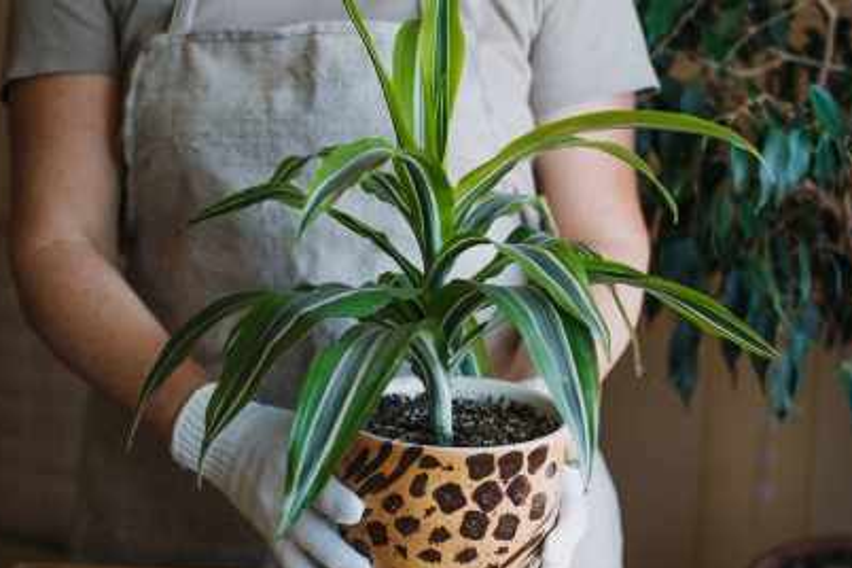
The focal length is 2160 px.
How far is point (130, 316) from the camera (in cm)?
156.1
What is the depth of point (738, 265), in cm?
197.2
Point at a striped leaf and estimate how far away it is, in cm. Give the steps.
Position in the image: (586, 126)
Endpoints: (458, 183), (738, 134)
Span in pixels = sqrt((738 - 458)**2 + (183 - 134)**2) = 284 px
Real span ~ 16.3 cm
Distance from the camera = focal length * real span / span in pixels = 2160 * 16.3 / 284 = 124.0 cm
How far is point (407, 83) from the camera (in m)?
1.282
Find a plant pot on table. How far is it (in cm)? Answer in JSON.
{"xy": [454, 522], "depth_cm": 125.3}
